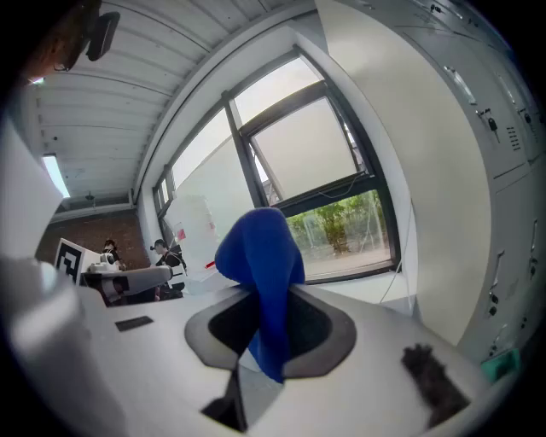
point (172, 155) to the blue cloth at (260, 257) dist (centimetres): 264.9
direct distance point (287, 240)–point (264, 234) (centimetres): 1.9
point (233, 301) or the blue cloth at (260, 257) farther away: blue cloth at (260, 257)
range to point (264, 234) (centimetres): 10.1
point (177, 219) depth (from camera) (centimetres): 67.2
farther target (point (209, 284), point (172, 155)): point (172, 155)
point (287, 240) distance to camera (centimetres): 10.0
